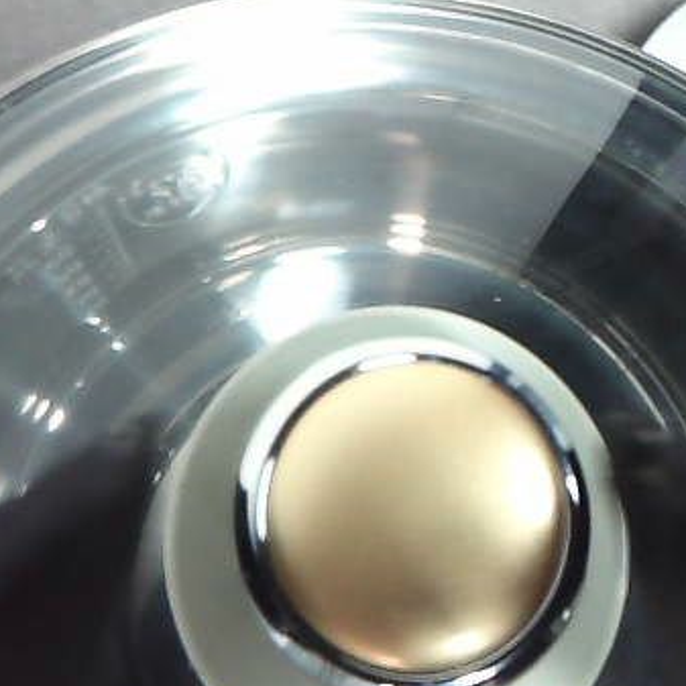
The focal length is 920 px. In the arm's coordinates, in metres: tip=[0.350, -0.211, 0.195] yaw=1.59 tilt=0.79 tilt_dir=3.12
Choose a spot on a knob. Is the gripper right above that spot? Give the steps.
Knob: at (422, 518)
Going straight down, the gripper lands at: (385, 440)
Error right in the image ≈ 0.004 m
Error up in the image ≈ -0.014 m
Image right, in the arm's axes = (cos(yaw), sin(yaw)) = (cos(1.59), sin(1.59)) = (-0.019, 1.000)
Image up, in the arm's axes = (-sin(yaw), cos(yaw)) = (-1.000, -0.019)
Move = error right · image right + error up · image up = 0.004 · (-0.019, 1.000) + (-0.014) · (-1.000, -0.019) = (0.014, 0.004) m
New position = tip + move = (0.350, -0.211) + (0.014, 0.004) = (0.364, -0.207) m
Distance to move = √(0.014² + 0.004²) = 0.015 m
Lined up (within 0.02 m)? 0.015 < 0.02, so yes
